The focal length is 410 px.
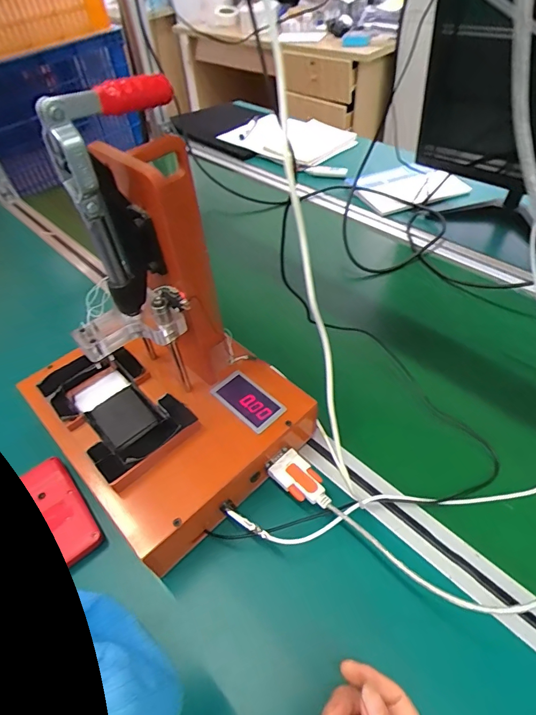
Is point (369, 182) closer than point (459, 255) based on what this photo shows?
No

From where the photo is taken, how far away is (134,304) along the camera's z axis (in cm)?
40.9

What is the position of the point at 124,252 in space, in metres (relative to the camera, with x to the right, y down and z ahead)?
(-0.121, -0.088, 0.348)

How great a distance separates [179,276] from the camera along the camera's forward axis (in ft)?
1.342

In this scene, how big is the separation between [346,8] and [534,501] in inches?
92.63

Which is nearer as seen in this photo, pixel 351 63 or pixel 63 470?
pixel 63 470

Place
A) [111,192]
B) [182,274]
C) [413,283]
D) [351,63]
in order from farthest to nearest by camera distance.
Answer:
1. [351,63]
2. [413,283]
3. [182,274]
4. [111,192]

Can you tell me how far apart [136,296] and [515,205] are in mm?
734

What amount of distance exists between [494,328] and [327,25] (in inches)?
84.80

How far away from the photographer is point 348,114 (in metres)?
1.944

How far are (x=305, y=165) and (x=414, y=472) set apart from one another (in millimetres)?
792

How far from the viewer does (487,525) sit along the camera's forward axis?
0.421 m

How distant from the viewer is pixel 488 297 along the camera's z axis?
2.127 feet

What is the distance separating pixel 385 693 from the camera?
282 mm

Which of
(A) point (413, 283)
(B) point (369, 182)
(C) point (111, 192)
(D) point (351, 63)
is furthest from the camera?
(D) point (351, 63)

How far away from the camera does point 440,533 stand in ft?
1.344

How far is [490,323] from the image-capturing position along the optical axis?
2.060 ft

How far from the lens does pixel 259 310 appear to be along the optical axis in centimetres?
79.4

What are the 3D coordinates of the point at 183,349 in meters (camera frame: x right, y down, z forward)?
(-0.096, -0.009, 0.467)

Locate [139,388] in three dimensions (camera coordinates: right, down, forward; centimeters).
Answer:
(-14.5, 3.5, 46.4)

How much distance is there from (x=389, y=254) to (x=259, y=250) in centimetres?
30.7

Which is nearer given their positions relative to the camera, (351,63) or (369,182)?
(369,182)

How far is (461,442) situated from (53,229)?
2.922 feet
